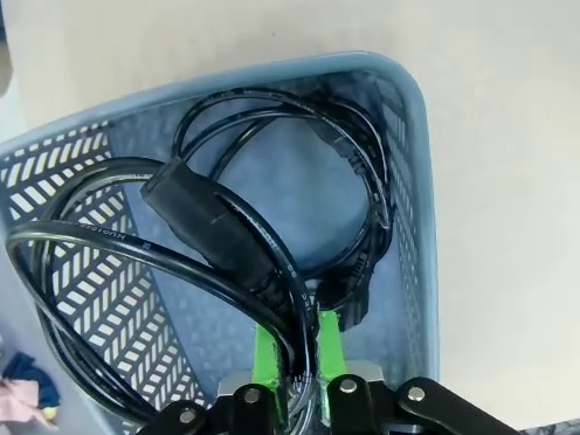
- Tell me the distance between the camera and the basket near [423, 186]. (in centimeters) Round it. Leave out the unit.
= 16
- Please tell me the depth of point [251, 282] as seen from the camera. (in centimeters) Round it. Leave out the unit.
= 13
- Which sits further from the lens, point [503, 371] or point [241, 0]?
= point [503, 371]
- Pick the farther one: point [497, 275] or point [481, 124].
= point [497, 275]
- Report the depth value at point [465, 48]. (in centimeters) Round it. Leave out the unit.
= 24
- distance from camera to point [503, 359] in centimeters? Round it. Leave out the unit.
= 33
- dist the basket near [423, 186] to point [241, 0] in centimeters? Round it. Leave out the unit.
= 18
